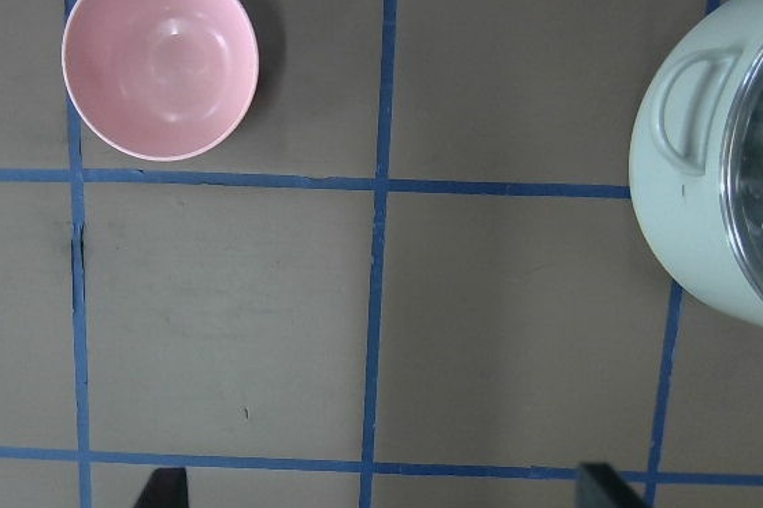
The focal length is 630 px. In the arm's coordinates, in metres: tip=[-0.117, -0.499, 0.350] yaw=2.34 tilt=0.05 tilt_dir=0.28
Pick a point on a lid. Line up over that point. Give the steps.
Lid: at (743, 144)
Spot straight below the gripper: (354, 258)
Gap right in the image ≈ 0.222 m
Gap up in the image ≈ 0.087 m
Image right, in the arm's axes = (cos(yaw), sin(yaw)) = (cos(2.34), sin(2.34)) = (-0.696, 0.718)
Image up, in the arm's axes = (-sin(yaw), cos(yaw)) = (-0.718, -0.696)
Move = gap right * image right + gap up * image up = 0.222 * (-0.696, 0.718) + 0.087 * (-0.718, -0.696) = (-0.217, 0.099) m
New position = tip + move = (-0.117, -0.499) + (-0.217, 0.099) = (-0.334, -0.400) m
Length of the move = sqrt((-0.217)^2 + 0.099^2) = 0.239 m
Lined up already (within 0.02 m)? 0.239 >= 0.02, so no
